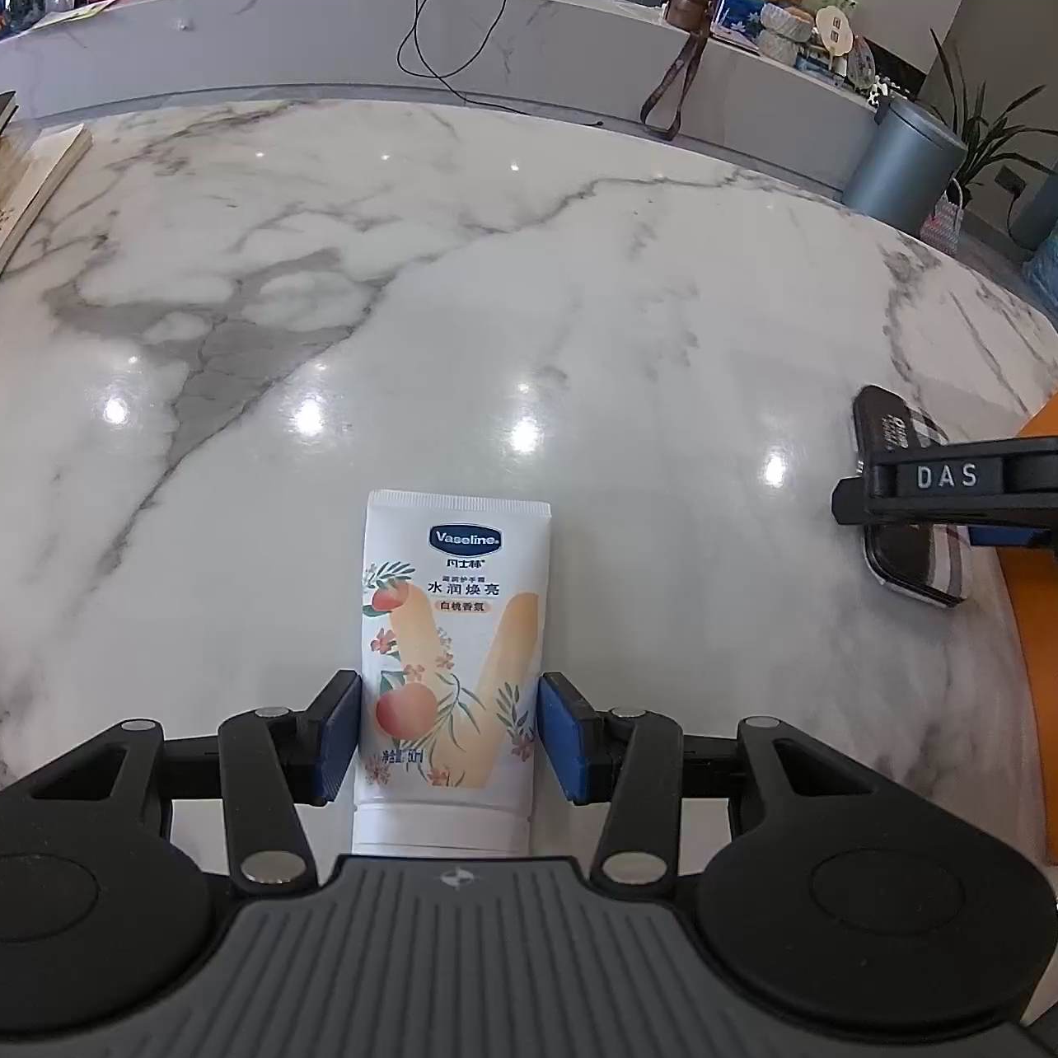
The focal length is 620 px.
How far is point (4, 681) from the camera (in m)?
0.154
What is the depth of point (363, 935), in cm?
5.0
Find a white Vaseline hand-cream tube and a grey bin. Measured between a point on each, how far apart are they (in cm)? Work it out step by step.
White Vaseline hand-cream tube: pixel (451, 652), depth ≈ 14.3 cm
Grey bin: pixel (903, 157), depth ≈ 103.2 cm
Difference across the image ≈ 152.9 cm
Depth difference = 103.2 − 14.3 = 88.9 cm
Distance = √(difference across the image² + depth difference²) = √(152.9² + 88.9²) = 176.9 cm
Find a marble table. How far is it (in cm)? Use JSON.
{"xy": [372, 322], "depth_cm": 23.9}
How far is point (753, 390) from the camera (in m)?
0.248
